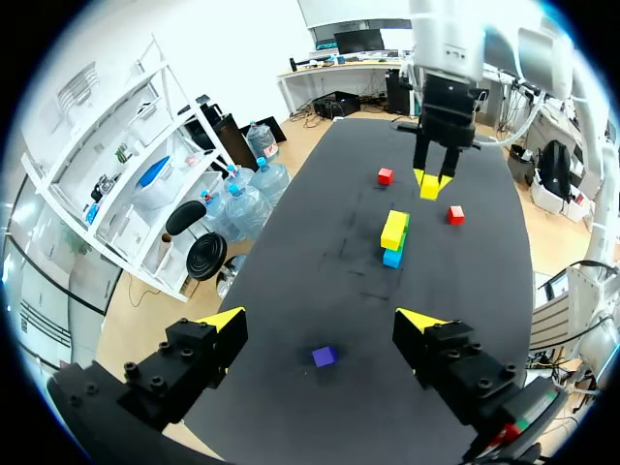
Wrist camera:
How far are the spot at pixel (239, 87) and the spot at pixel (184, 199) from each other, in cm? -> 142.9 centimetres
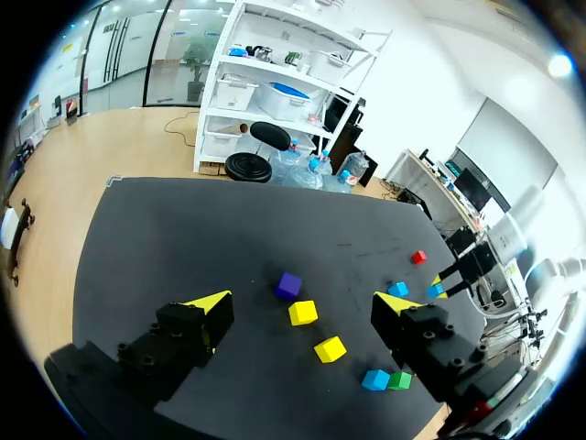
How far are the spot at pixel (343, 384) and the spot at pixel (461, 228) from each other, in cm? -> 255.9 centimetres
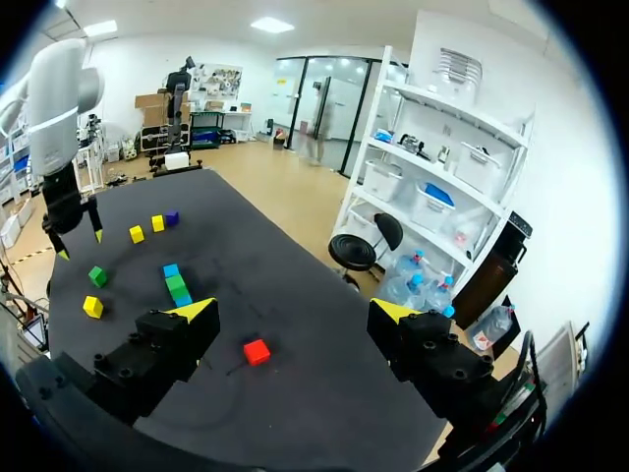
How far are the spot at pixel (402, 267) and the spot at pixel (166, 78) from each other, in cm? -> 474.4 centimetres
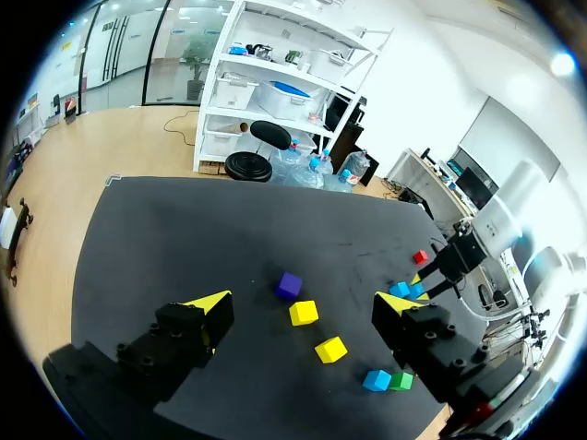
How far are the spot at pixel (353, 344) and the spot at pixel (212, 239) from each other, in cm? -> 29.4 centimetres
